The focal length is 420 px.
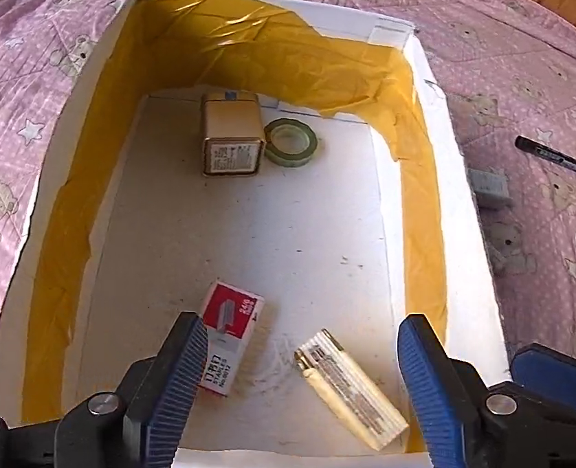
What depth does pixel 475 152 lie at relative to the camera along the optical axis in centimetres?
40.6

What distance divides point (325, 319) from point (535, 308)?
195mm

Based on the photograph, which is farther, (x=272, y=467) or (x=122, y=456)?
(x=272, y=467)

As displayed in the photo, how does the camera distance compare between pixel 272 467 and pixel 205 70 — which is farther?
pixel 205 70

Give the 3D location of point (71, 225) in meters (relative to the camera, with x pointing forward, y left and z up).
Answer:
(0.231, 0.130, 0.004)

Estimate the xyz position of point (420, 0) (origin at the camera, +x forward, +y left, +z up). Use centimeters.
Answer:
(54.7, -19.9, 35.2)

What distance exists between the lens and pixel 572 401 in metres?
0.12

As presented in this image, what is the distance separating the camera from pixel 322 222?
13.09 inches

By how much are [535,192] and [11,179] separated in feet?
1.65

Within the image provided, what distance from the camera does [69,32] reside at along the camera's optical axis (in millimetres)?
374

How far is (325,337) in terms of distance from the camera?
231 mm

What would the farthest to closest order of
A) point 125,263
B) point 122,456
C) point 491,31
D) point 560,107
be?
point 491,31 > point 560,107 > point 125,263 > point 122,456

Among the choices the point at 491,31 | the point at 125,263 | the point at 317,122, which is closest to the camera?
the point at 125,263

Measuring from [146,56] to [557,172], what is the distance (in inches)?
18.01

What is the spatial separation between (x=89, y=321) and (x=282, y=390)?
13.8 centimetres

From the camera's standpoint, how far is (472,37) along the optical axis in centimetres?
53.3

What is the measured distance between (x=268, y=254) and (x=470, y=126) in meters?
0.28

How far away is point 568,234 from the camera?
37.5 cm

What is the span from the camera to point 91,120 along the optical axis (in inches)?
9.50

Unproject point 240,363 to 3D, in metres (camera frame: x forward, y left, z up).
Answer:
(0.268, 0.032, -0.085)

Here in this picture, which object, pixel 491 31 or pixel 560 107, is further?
pixel 491 31

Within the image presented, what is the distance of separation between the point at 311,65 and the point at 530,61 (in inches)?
16.79

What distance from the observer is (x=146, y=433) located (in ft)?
0.23
